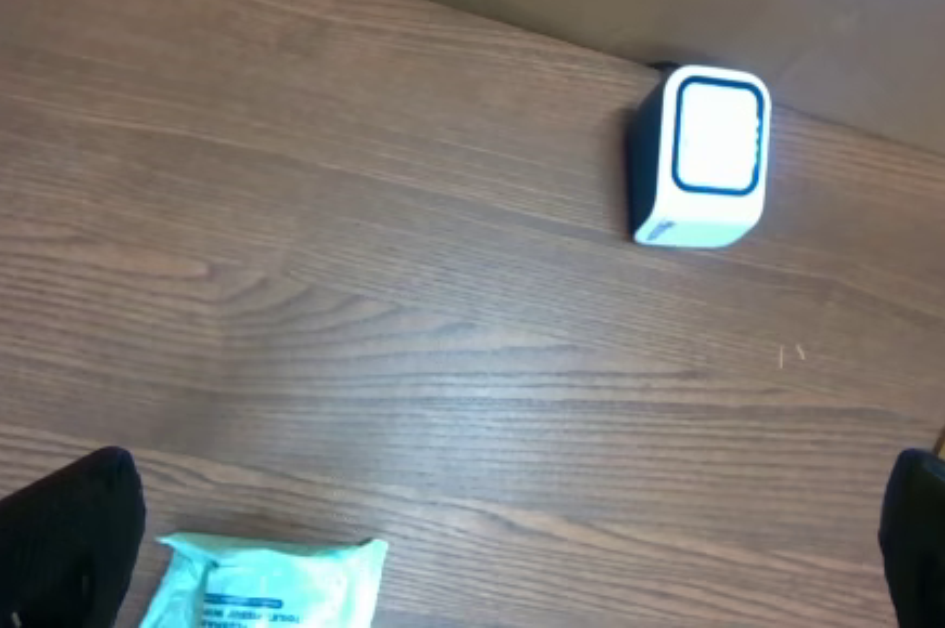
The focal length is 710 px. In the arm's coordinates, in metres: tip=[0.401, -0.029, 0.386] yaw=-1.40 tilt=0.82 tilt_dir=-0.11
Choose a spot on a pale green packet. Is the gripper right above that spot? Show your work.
Pale green packet: at (241, 583)
Where the gripper would land: (329, 475)
Offset right in the picture ≈ -0.046 m
Offset up in the picture ≈ -0.060 m
Picture right, in the arm's axes = (cos(yaw), sin(yaw)) = (cos(-1.40), sin(-1.40)) = (0.170, -0.985)
Picture up, in the arm's axes = (-sin(yaw), cos(yaw)) = (0.985, 0.170)
Move = offset right × picture right + offset up × picture up = -0.046 × (0.170, -0.985) + (-0.060) × (0.985, 0.170) = (-0.067, 0.035) m
Target = tip + move = (0.401, -0.029) + (-0.067, 0.035) = (0.334, 0.006) m
Distance to move = √((-0.067)² + 0.035²) = 0.076 m
Lined up (within 0.02 m)? 0.076 ≥ 0.02, so no
